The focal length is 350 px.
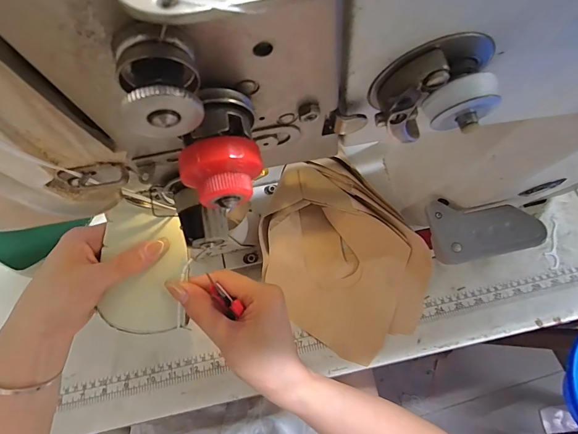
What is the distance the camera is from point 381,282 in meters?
0.435

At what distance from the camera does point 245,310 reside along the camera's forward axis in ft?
0.904

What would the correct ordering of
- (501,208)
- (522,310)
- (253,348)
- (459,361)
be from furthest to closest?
(459,361)
(522,310)
(501,208)
(253,348)

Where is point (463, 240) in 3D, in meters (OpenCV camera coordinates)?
(0.180, 0.025, 0.360)

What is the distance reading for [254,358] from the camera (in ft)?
0.880

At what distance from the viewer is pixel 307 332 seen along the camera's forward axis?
1.385 ft

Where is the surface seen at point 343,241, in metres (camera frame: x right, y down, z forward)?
(0.070, 0.032, 0.451)

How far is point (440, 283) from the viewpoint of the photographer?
17.22 inches

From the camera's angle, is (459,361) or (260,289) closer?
(260,289)

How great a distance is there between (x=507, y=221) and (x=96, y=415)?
0.493m

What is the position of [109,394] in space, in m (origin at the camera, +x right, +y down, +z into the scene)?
(-0.208, 0.205, 0.403)

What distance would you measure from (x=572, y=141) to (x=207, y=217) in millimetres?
232

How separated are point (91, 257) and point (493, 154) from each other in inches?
13.01

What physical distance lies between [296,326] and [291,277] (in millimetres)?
58

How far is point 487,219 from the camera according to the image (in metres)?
0.368

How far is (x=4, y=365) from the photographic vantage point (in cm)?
26.8

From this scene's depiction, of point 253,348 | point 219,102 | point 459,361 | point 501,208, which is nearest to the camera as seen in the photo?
point 219,102

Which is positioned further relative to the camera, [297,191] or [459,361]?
[459,361]

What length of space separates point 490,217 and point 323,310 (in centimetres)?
21.4

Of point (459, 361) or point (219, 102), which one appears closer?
point (219, 102)

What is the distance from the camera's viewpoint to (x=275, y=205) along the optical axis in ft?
1.322

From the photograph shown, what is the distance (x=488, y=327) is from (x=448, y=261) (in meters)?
0.134

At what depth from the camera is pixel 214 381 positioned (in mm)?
407
